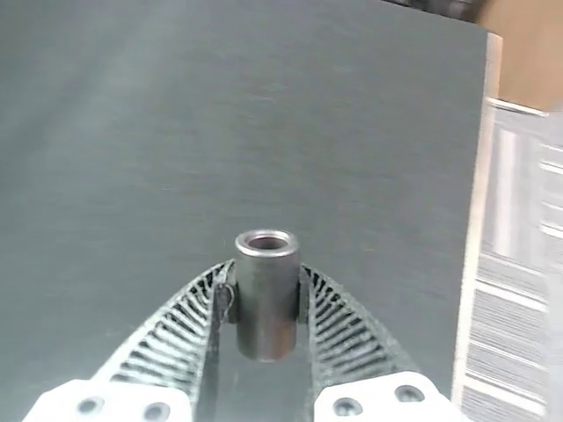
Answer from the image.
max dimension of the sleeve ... 4.1 cm
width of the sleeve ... 2.0 cm
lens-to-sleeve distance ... 11.9 cm
